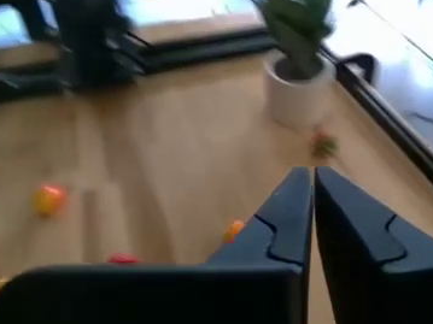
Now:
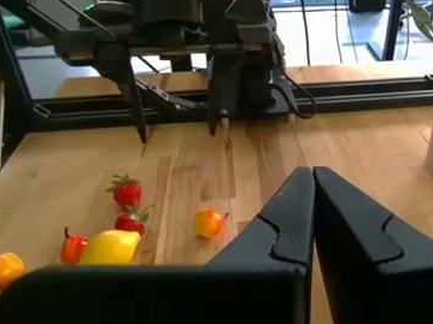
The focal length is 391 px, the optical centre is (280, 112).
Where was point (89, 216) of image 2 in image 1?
out of view
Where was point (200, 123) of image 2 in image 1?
[39, 98]
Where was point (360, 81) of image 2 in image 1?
[209, 33]
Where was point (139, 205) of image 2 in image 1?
out of view
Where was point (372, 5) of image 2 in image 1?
out of view
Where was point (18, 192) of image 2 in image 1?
out of view
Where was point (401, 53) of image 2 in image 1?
out of view
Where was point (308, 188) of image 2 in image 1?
on the gripper
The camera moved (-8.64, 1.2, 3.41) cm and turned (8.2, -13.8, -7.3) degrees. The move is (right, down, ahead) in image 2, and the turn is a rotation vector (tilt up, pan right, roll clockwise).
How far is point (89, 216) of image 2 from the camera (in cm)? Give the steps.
Match in image 1: out of view, so can't triangulate
Depth ≈ 45.4 cm
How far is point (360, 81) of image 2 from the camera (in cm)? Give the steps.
Match in image 1: (209, 33)
Lens distortion: small
Without the rotation = (209, 33) rotated by (-8.2, 13.8, 7.3) degrees = (311, 89)
Disparity in x = 311 − 360 = -49 px
Pixels from centre = 311 − 280 = 31 px
Depth = (focal length × move right − pixels from centre × move ahead) / disparity = (391 × (-8.64) − 31 × 3.41) / (-49) = (-3378.24 − 105.71) / (-49) = -3483.95 / (-49) = 71.1 cm
